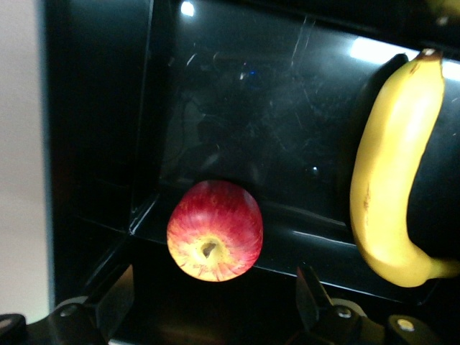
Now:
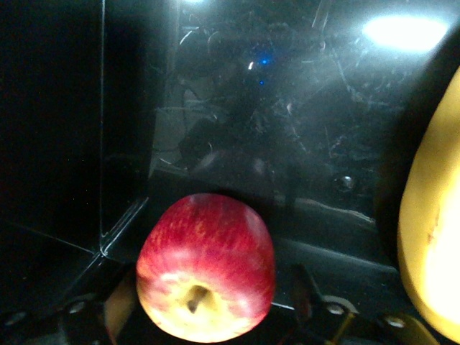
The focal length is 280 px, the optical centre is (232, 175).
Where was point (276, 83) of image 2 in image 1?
[263, 103]
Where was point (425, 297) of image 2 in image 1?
[366, 248]
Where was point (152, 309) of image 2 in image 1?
[178, 254]
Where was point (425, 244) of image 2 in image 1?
[362, 208]
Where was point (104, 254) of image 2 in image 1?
[132, 233]
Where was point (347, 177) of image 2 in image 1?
[314, 168]
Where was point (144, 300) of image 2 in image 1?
[173, 249]
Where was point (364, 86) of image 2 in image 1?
[321, 105]
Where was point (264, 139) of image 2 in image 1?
[256, 141]
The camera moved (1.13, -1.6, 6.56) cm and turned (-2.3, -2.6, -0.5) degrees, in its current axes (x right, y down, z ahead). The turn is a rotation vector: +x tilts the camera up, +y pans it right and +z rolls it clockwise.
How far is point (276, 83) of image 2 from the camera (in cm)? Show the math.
Match in image 1: (263, 103)
Lens distortion: small
Corrected for the turn = (263, 103) rotated by (2.3, 2.6, 0.5) degrees = (277, 91)
Parallax in y = 91 - 83 = 8 px, too small to triangulate
Depth ~ 14.4 cm
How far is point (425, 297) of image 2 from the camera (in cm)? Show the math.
Match in image 1: (366, 248)
Lens distortion: small
Corrected for the turn = (366, 248) rotated by (2.3, 2.6, 0.5) degrees = (380, 239)
Parallax in y = 239 - 297 = -58 px
Pixels from centre = 239 - 175 = 64 px
Depth = (focal length * move down - pixels from centre * move ahead) / parallax = (280 * (-1.6) - 64 * 6.56) / (-58) = (-448 - 419.84) / (-58) = -867.84 / (-58) = 15.0 cm
